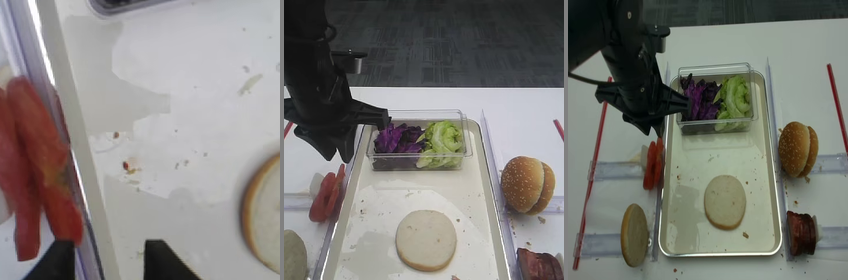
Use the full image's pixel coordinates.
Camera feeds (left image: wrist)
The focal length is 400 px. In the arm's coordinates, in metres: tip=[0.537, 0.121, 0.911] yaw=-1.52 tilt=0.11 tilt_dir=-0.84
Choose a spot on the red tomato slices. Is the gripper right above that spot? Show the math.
Red tomato slices: pixel (37, 163)
Going straight down, the gripper lands at: (89, 160)
Error right in the image ≈ -0.028 m
Error up in the image ≈ 0.009 m
Image right, in the arm's axes = (cos(yaw), sin(yaw)) = (cos(-1.52), sin(-1.52)) = (0.051, -0.999)
Image up, in the arm's axes = (-sin(yaw), cos(yaw)) = (0.999, 0.051)
Move = error right × image right + error up × image up = -0.028 × (0.051, -0.999) + 0.009 × (0.999, 0.051) = (0.008, 0.028) m
Target = tip + move = (0.537, 0.121) + (0.008, 0.028) = (0.545, 0.149) m
Distance to move = √(0.008² + 0.028²) = 0.029 m
Lined up (within 0.02 m)? 0.029 ≥ 0.02, so no
